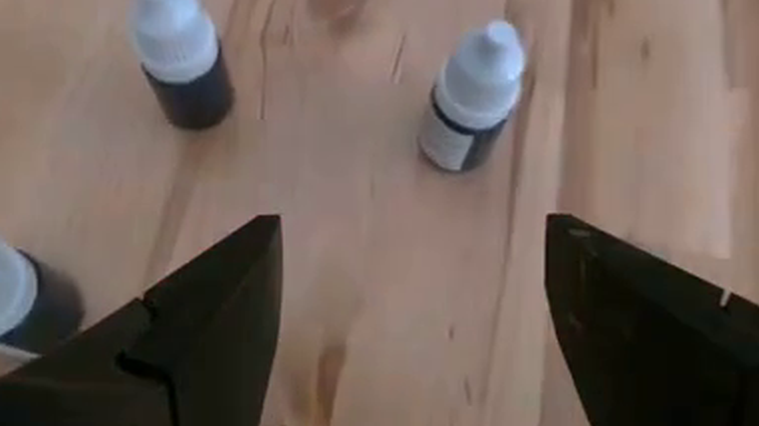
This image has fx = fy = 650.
What's the actual width across the small white-capped bottle @ (475, 96)?
[1] 17 millimeters [2] 32 millimeters
1
What's the distance to the white cap @ (170, 24) from the camera position?
[1] 236 millimeters [2] 132 millimeters
2
